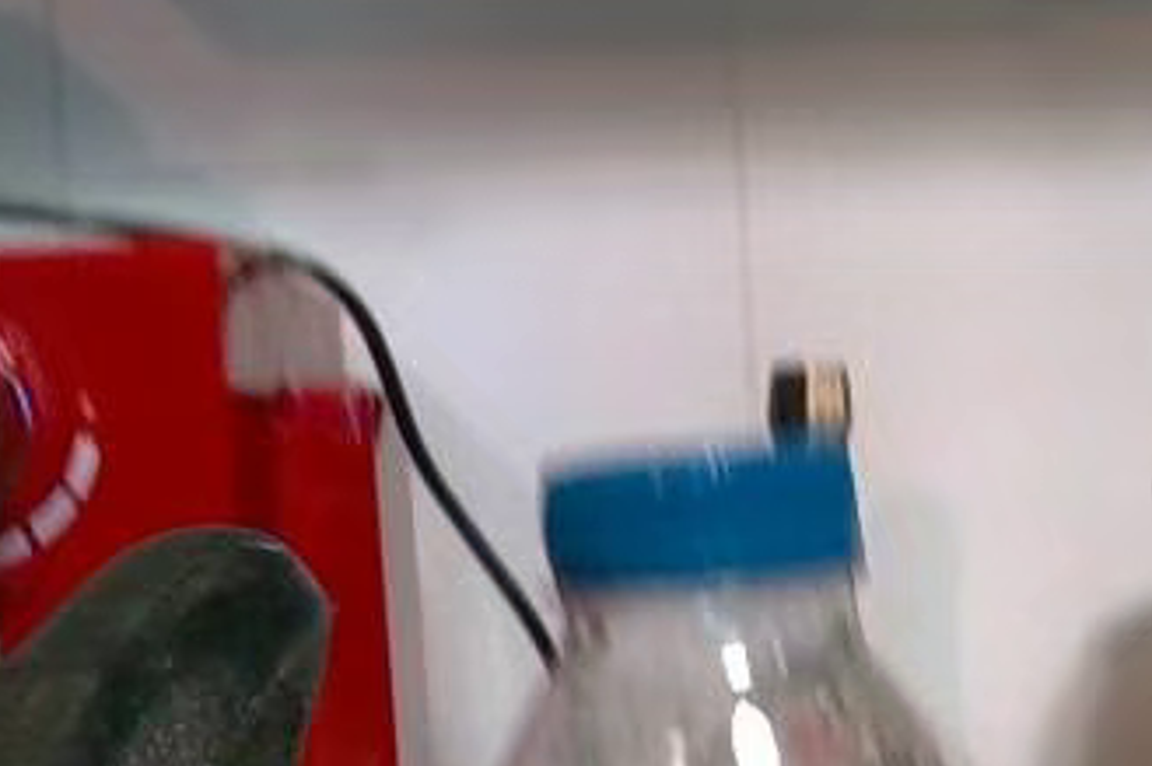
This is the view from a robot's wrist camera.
What's the actual width across the blue cap located at <761, 508>?
Answer:
Just about 1.1 cm.
Need the blue cap located at <761, 508>'s length.
Answer:
I make the blue cap located at <761, 508> about 2.9 cm.
What is the distance between the camera and the blue cap located at <761, 508>?
Answer:
It's roughly 12.9 cm from the lens.
